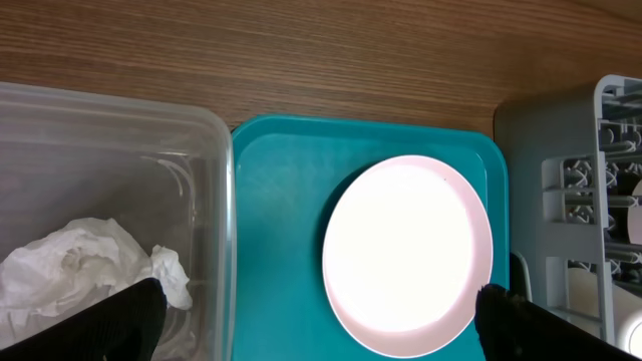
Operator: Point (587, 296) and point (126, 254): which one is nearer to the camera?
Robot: point (126, 254)
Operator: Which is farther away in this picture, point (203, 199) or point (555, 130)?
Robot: point (555, 130)
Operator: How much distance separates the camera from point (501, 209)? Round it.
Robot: approximately 0.35 m
